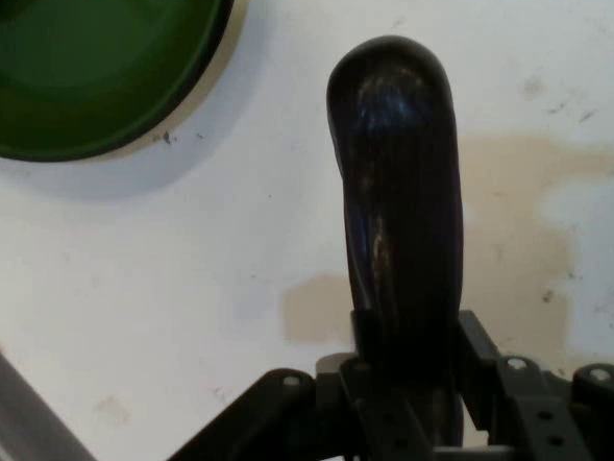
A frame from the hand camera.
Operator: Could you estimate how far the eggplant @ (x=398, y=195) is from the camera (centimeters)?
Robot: 16.2
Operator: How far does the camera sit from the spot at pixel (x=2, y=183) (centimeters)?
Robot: 36.6
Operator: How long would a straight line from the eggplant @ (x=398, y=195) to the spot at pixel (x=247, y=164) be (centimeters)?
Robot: 17.6
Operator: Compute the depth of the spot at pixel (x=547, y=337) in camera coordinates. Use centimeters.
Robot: 32.0
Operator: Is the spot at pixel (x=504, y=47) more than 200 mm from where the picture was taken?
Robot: Yes.
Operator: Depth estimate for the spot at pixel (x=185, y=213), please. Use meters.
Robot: 0.345
